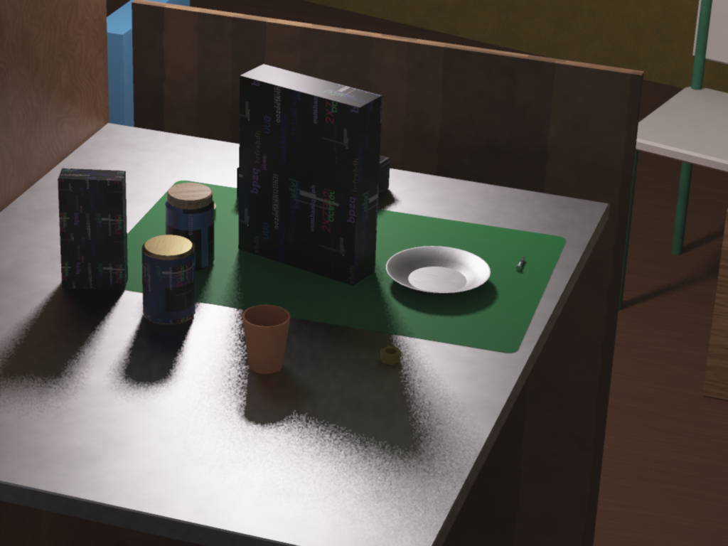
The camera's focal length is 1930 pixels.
How much distance separates the camera from the can located at [168, 280] (meters)? A rough figure will do.
Answer:
2.7 meters
Which lies at a shorter distance from the camera: the surface at [471, 477] or the plate located at [438, 270]?
Answer:
The surface at [471, 477]
Range to the box located at [308, 173] (meters)? A rough figure will do.
Answer:
2.8 meters
Say the depth of the surface at [384, 356]. Answer in meters. A rough figure will do.
Answer:
2.6 meters
How far is the surface at [563, 152] from where the picture was taken (meters)? A rough figure will do.
Answer:
3.3 meters
Distance of the surface at [279, 171] from the lens (meters)? A rough figure will do.
Answer:
2.8 meters
Does the surface at [394, 272] lie beyond 2 meters of the camera? True or false?
Answer:
True
